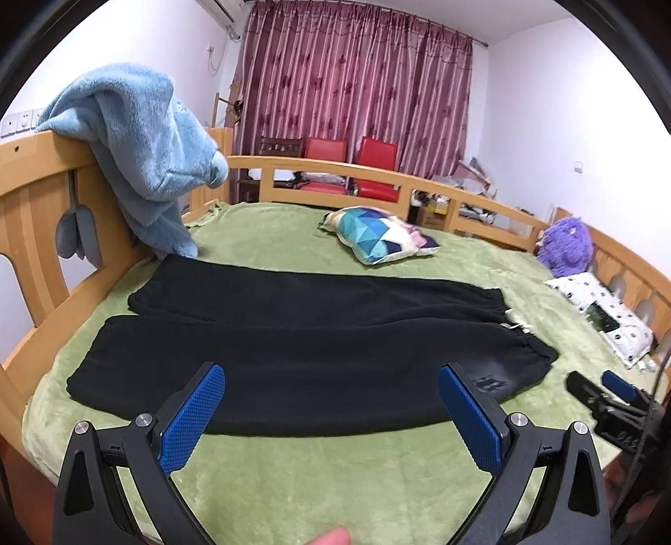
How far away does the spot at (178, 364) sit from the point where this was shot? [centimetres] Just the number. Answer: 33.3
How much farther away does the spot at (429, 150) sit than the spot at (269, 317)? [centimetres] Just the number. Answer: 171.2
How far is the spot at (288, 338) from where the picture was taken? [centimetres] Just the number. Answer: 41.5
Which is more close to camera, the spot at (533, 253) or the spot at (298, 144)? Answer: spot at (533, 253)
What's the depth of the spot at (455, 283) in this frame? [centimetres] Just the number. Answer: 66.2
